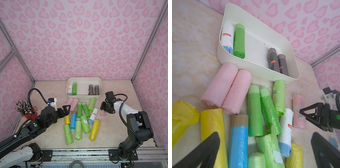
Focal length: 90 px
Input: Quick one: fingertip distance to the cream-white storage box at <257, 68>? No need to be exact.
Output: 254 mm
